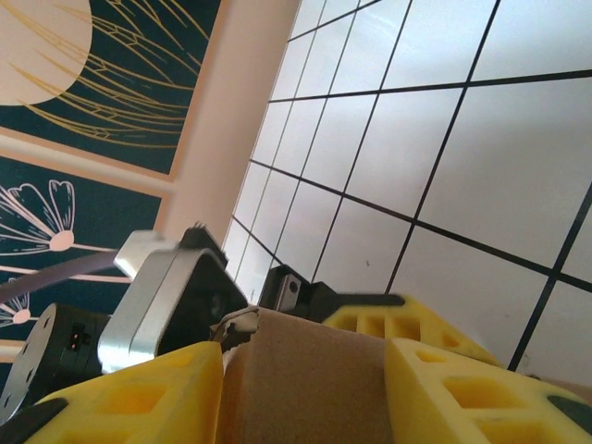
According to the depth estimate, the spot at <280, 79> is 57.9 cm from the camera.
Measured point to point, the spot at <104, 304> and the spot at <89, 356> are 56.2 cm apart.
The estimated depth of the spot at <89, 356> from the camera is 16.8 cm.
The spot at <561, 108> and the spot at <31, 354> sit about 29.0 cm from each other.
